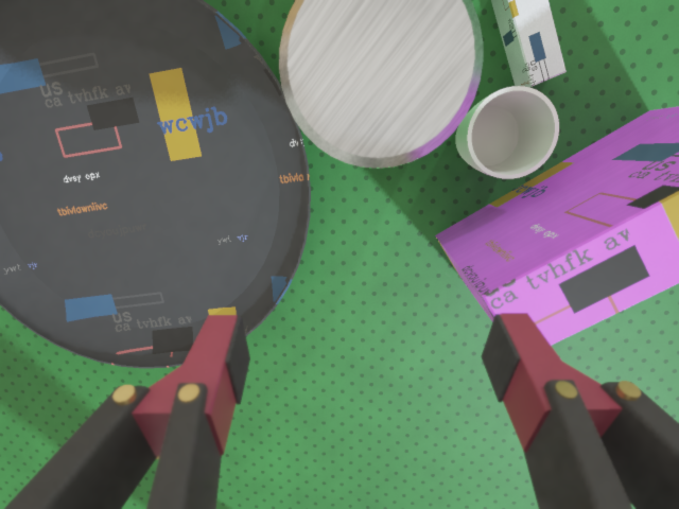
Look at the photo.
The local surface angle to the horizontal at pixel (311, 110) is 0°.
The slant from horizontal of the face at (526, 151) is 85°.
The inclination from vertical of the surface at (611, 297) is 90°.
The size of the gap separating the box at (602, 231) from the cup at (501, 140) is 1.6 centimeters.
